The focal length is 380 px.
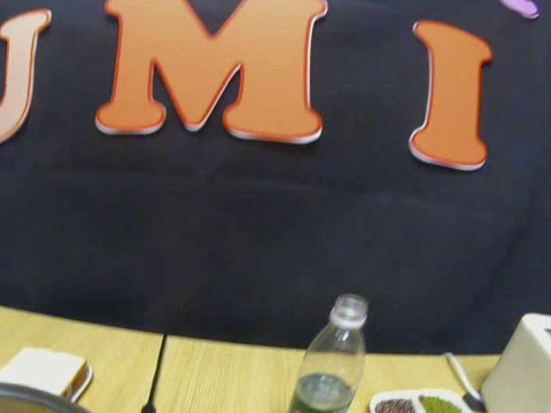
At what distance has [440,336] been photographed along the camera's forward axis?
2.053ft

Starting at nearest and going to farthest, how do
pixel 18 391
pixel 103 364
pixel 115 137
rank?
pixel 18 391, pixel 103 364, pixel 115 137

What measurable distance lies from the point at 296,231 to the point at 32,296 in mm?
518

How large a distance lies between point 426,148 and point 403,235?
16.6 centimetres

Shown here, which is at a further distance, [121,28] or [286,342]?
[286,342]

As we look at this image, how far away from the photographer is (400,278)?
602 millimetres

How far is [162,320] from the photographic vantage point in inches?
23.61

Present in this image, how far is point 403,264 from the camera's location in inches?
23.53

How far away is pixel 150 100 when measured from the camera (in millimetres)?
517

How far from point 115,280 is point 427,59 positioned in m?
0.678

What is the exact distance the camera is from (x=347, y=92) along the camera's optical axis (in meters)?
0.531

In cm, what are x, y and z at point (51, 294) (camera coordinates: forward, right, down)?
(57.6, -41.9, 17.8)

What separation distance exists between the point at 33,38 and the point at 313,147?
0.500m

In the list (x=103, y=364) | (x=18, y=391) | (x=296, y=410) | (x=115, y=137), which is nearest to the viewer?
(x=18, y=391)

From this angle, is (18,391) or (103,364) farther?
(103,364)

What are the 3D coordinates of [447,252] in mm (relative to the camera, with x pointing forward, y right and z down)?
(595, 306, 78)

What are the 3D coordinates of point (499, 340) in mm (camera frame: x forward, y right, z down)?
(634, 501, 286)

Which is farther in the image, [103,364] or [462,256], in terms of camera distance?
[462,256]

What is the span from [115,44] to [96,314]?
1.785 ft

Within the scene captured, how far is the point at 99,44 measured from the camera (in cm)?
47.8

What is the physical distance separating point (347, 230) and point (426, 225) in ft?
0.462

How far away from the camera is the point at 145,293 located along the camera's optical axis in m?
0.589

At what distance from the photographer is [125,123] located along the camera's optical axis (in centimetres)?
52.2
